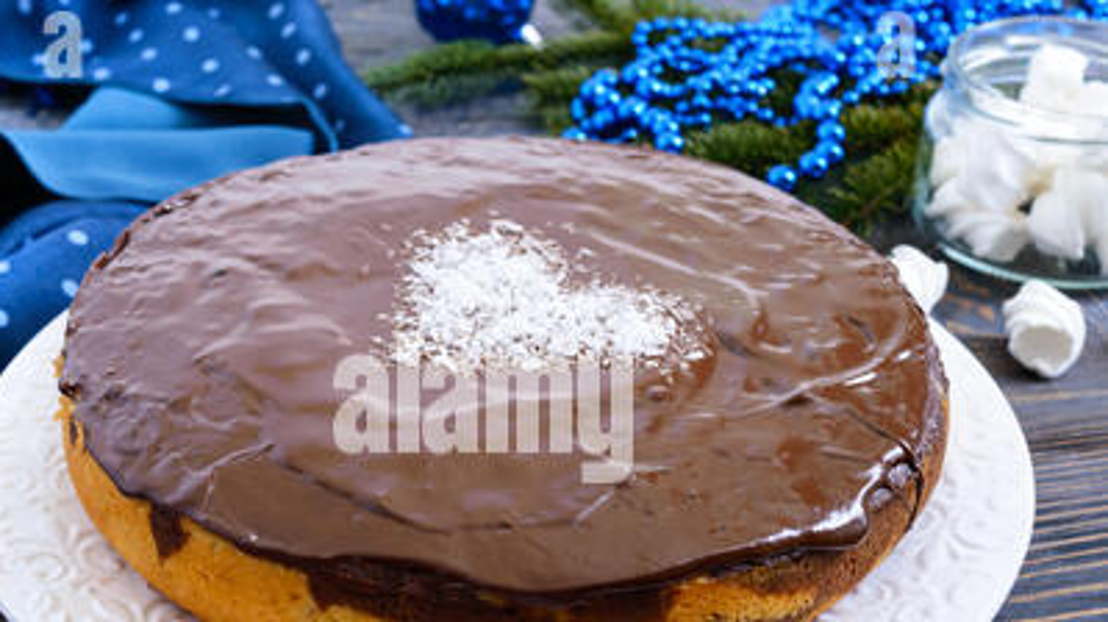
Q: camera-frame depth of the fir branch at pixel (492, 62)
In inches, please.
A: Approximately 34.0 in.
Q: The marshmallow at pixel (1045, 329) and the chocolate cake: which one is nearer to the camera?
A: The chocolate cake.
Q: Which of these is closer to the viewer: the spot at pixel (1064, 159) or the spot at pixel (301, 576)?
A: The spot at pixel (301, 576).
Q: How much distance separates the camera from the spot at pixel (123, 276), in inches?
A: Approximately 22.5 in.
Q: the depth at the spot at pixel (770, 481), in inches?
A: Approximately 19.6 in.
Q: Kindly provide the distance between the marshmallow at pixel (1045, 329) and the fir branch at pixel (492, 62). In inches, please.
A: Approximately 11.8 in.
